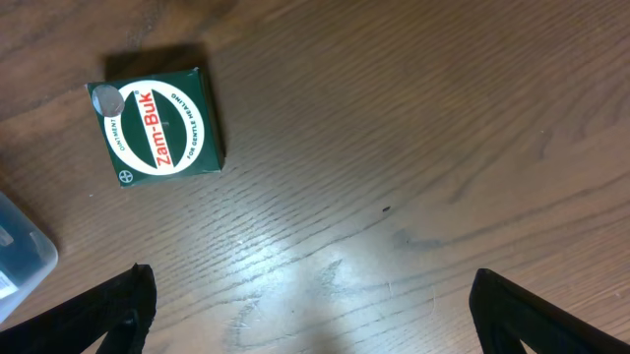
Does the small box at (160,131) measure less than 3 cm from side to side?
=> No
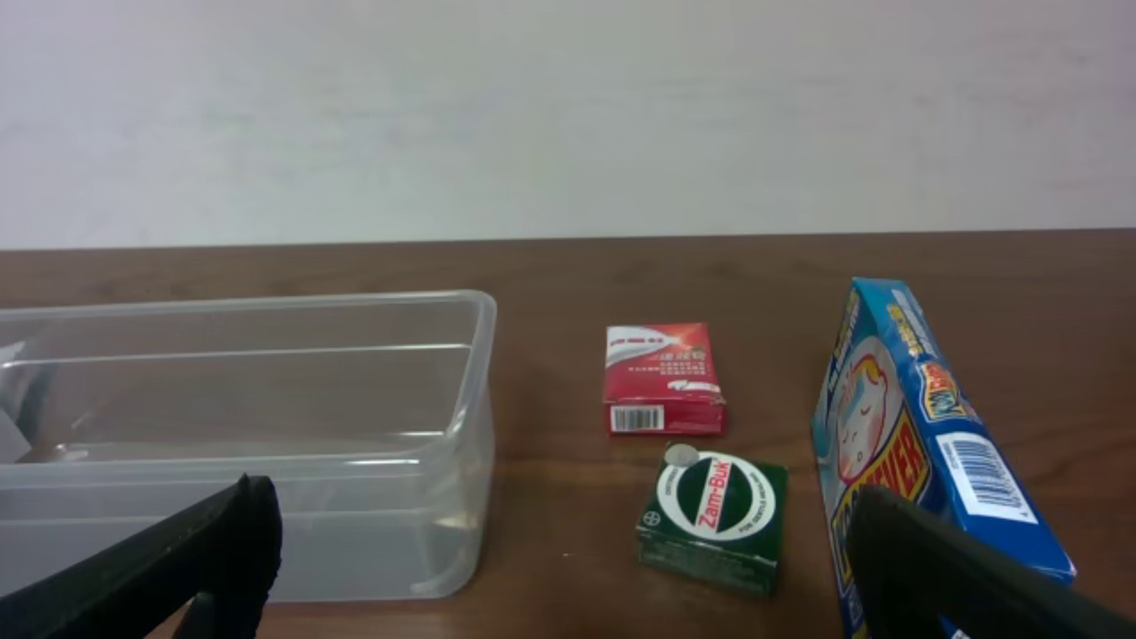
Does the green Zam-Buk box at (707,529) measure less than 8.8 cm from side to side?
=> Yes
